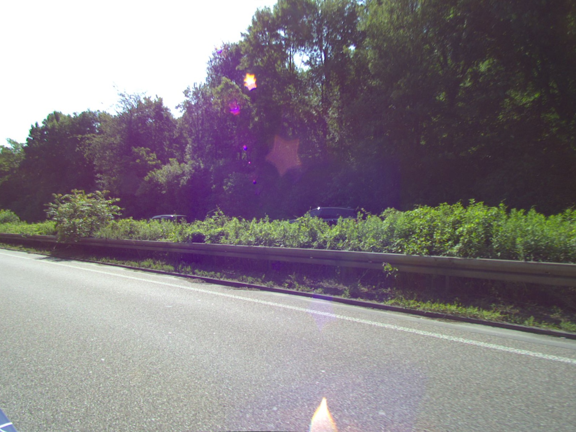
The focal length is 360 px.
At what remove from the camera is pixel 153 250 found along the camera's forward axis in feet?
36.7

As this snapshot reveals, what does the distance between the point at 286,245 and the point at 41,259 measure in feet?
40.0

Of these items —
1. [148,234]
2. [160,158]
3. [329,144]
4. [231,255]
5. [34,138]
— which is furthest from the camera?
[34,138]

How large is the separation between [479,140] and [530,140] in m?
2.57

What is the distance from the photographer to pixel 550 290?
18.5 feet

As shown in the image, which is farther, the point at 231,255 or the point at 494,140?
the point at 494,140

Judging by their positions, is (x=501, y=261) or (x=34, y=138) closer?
(x=501, y=261)

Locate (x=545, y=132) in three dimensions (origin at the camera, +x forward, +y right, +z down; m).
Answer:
(20.56, 13.86, -4.38)

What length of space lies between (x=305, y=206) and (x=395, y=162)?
7615 millimetres

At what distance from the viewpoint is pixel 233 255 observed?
356 inches

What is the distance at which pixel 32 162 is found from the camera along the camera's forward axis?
216ft

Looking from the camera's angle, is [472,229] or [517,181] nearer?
[472,229]

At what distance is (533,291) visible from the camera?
603 cm

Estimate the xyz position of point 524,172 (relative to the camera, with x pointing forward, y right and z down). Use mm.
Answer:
(19562, 12166, -2167)

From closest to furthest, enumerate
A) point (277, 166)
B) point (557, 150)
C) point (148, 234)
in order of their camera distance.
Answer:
point (148, 234)
point (557, 150)
point (277, 166)

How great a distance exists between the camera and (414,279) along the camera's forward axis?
712cm

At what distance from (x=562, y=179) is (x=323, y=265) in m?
18.0

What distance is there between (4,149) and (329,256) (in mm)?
93002

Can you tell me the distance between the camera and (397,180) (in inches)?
955

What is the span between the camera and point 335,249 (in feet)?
25.4

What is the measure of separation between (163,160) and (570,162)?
5097 centimetres

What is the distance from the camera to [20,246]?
20471mm

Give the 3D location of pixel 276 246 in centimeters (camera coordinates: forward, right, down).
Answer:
(862, -28, 71)
